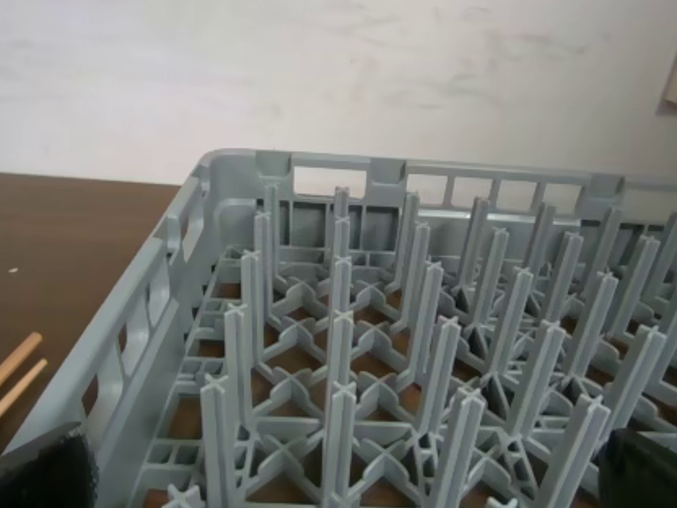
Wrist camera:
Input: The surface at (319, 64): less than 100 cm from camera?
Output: Yes
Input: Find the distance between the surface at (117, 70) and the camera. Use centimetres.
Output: 57.4
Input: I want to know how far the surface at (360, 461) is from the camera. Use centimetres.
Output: 28.4
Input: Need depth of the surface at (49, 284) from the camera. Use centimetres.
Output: 43.5
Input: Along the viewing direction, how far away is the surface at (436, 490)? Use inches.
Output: 9.8
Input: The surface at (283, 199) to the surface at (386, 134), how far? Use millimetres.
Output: 198
